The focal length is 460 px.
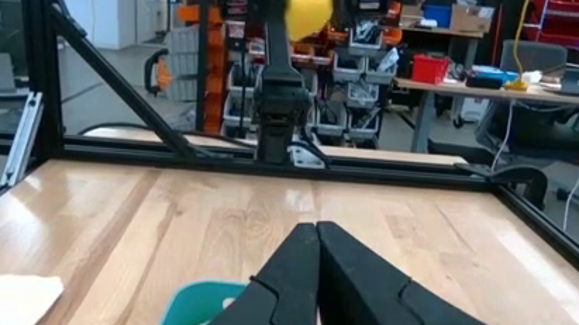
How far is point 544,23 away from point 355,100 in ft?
7.88

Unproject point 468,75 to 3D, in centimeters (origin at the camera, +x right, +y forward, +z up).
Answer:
(88.8, 230.8, 43.5)

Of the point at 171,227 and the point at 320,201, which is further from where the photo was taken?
the point at 320,201

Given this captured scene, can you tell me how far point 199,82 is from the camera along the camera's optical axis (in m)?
2.48

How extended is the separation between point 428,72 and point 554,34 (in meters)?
2.13

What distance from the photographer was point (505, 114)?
8.559 ft

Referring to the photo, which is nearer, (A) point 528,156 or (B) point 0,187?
(B) point 0,187

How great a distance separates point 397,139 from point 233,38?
1.49 meters

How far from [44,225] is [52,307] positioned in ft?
0.51

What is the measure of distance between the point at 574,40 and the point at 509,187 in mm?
3670

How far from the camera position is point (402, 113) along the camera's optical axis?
3.77 metres

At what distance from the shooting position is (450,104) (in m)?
3.69

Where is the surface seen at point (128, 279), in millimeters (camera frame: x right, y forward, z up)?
(-155, 432, -113)

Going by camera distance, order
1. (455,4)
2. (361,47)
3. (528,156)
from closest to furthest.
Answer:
(361,47) < (528,156) < (455,4)

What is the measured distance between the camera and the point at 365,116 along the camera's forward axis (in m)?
2.23

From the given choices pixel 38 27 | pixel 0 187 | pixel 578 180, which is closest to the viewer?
pixel 0 187

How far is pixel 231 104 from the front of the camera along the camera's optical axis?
7.864 feet

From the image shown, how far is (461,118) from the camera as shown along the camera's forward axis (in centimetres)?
362.7

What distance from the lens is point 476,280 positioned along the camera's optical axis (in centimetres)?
49.9

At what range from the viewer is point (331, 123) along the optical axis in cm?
227.5

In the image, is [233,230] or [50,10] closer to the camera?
[233,230]

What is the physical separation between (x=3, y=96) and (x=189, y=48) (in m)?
1.17

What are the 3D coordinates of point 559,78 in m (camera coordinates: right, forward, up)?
(1.395, 2.405, 0.437)
